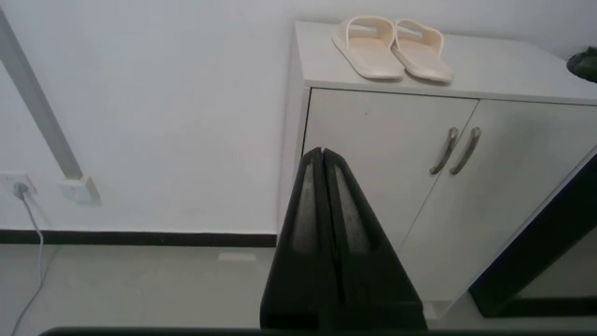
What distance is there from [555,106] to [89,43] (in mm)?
691

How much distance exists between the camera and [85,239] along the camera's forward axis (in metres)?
0.791

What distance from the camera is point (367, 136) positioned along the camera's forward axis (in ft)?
1.234

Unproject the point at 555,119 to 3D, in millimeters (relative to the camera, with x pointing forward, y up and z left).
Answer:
(385, 68, -336)

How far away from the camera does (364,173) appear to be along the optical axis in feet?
1.363

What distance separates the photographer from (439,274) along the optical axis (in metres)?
0.615

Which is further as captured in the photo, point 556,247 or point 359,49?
point 556,247

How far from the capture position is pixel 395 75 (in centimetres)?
33.3

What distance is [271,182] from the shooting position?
2.350ft

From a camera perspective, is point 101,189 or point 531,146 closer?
point 531,146

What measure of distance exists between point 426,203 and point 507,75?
20.7 cm

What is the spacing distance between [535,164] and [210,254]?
2.433 ft

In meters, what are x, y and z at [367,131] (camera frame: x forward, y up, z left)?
(0.370, 0.050, -0.087)

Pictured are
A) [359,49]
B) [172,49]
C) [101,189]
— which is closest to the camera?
[359,49]

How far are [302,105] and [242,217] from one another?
51.3 cm

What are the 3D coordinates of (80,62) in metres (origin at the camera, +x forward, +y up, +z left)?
(0.517, 0.188, 0.366)

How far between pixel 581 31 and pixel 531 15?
10.9cm

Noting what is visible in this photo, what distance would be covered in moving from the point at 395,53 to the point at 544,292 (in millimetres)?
780

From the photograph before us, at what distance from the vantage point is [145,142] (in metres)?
0.626

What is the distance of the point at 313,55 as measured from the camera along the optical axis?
37.4 centimetres

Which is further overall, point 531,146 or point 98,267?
point 98,267

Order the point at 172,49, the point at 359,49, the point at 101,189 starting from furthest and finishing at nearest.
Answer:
the point at 101,189 > the point at 172,49 > the point at 359,49

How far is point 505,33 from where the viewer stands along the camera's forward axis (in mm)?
553
